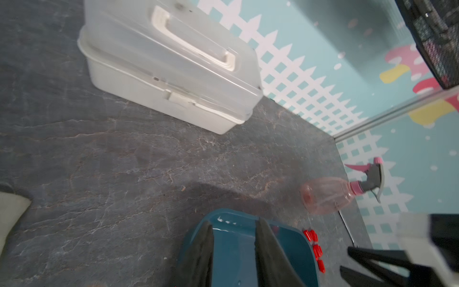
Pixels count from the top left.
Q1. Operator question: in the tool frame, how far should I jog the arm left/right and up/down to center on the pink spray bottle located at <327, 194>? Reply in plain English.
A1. The sideways and vertical offset from the gripper's axis to the pink spray bottle located at <327, 194> is 24.0 centimetres right and 20.6 centimetres down.

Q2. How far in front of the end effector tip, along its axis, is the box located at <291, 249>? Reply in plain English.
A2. Looking down the gripper's axis, the fingertips are behind the box located at <291, 249> by 12.5 centimetres.

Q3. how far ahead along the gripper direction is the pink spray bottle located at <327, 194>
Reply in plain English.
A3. Only counting the approach direction, the pink spray bottle located at <327, 194> is forward of the fingertip plane by 23.4 centimetres.

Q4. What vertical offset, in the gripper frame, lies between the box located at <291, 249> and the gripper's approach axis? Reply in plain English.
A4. For the arm to point straight at the box located at <291, 249>, its up/down shift in the gripper's own frame is 23.1 centimetres down.

